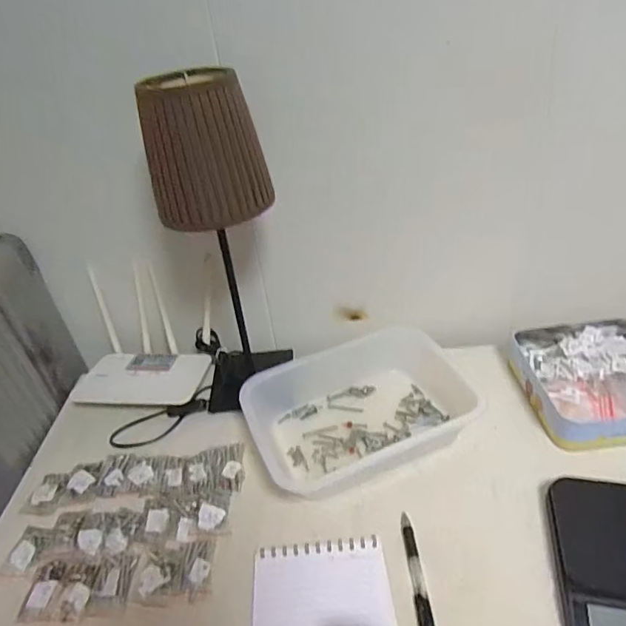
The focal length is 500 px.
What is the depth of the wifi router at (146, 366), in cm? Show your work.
Endpoints: (137, 263), (137, 406)
Real size ≈ 21.9 cm
Size in the image = 406 - 263 = 143 px
Depth = focal length × real size / size in the image = 500 × 21.9 / 143 = 76.6 cm
